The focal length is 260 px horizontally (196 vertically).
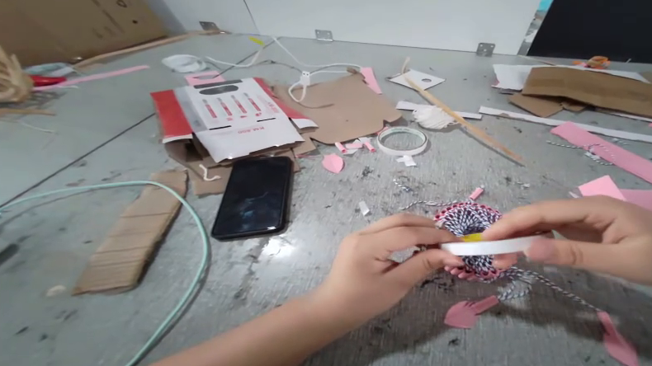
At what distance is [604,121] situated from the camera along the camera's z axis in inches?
14.97

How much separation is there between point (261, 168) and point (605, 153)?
1.859 feet

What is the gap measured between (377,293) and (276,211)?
20.5cm

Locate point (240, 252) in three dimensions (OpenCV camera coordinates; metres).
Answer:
(-0.088, 0.103, 0.344)

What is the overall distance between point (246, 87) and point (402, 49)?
1.669ft

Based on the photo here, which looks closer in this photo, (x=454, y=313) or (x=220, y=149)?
(x=454, y=313)

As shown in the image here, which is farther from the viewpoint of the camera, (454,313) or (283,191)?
(283,191)

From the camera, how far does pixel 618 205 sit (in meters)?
0.11

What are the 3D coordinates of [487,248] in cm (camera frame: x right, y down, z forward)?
(11.2, 6.4, 16.2)

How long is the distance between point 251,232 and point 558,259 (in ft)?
1.04

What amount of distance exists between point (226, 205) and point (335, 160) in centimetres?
16.2

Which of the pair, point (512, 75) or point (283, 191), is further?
point (512, 75)

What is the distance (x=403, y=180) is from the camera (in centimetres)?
37.1

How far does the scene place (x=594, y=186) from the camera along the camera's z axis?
269 millimetres

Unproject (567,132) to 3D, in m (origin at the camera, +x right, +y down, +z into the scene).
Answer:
(0.444, -0.126, 0.375)

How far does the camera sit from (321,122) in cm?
50.6

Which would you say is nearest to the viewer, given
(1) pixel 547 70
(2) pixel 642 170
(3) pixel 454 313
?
(3) pixel 454 313

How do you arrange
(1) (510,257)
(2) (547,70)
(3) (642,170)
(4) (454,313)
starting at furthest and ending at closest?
(2) (547,70) → (3) (642,170) → (4) (454,313) → (1) (510,257)

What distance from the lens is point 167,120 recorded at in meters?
0.52

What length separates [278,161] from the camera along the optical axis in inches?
16.71

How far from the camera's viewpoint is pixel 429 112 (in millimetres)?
443

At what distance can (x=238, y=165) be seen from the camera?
436mm

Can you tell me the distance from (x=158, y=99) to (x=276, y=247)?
1.447 ft
